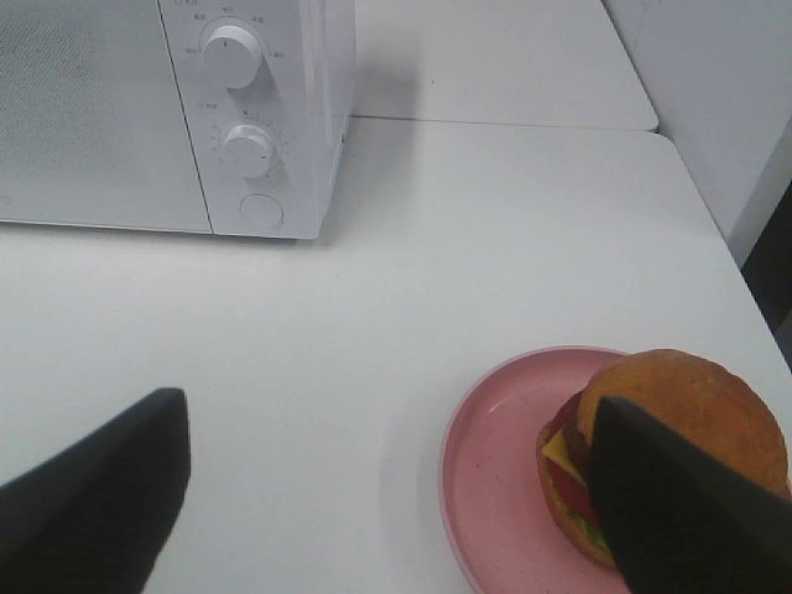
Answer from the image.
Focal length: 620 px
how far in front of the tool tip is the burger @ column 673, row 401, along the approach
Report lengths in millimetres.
162 mm
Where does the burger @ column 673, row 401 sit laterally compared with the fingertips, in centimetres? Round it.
right by 14 cm
